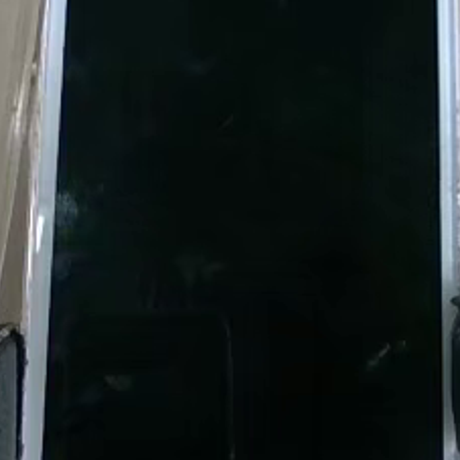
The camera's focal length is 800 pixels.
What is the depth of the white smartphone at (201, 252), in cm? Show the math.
Real size: about 5.5 cm
Edges: (27, 252), (458, 252)
Apparent size = 458 - 27 = 431 px
Depth = focal length * real size / apparent size = 800 * 5.5 / 431 = 10.2 cm
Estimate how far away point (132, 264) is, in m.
0.10
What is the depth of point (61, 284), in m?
0.10
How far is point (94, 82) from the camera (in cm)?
10.1
